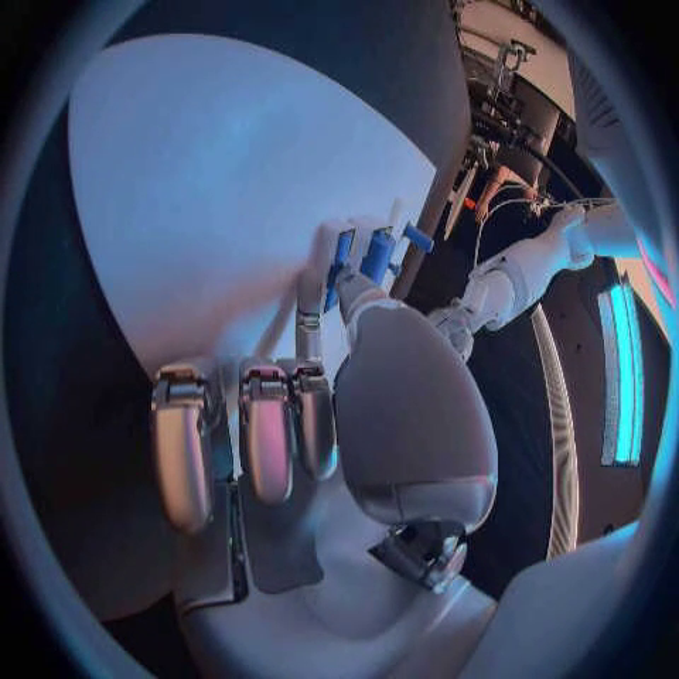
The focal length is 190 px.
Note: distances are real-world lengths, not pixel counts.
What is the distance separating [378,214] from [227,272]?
0.15 m

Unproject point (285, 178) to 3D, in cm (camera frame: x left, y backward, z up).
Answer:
(2.3, -7.5, 6.0)

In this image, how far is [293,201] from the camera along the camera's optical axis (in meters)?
0.09

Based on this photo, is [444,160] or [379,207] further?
[444,160]

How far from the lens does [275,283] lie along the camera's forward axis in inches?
4.29

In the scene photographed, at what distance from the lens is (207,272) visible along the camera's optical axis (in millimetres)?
67

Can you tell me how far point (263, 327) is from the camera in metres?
0.12

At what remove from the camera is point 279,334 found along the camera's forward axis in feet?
0.45

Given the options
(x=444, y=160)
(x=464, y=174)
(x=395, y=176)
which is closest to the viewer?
(x=395, y=176)

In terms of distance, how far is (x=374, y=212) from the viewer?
0.525 feet

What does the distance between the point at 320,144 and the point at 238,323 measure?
89mm

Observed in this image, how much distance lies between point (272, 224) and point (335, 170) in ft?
0.16

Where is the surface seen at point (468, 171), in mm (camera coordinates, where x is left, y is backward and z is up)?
(-991, -986, 991)

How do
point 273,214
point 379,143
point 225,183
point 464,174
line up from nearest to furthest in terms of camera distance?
point 225,183
point 273,214
point 379,143
point 464,174

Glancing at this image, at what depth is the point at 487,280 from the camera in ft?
0.99

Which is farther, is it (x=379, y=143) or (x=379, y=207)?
(x=379, y=207)

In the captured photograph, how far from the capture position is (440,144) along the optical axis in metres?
0.22

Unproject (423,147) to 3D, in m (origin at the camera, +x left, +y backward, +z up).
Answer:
(-0.108, -0.171, 0.186)

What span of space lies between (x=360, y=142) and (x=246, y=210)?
84mm

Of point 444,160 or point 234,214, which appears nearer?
point 234,214

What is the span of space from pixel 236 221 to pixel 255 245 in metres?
0.02

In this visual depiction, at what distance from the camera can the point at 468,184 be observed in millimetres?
1009
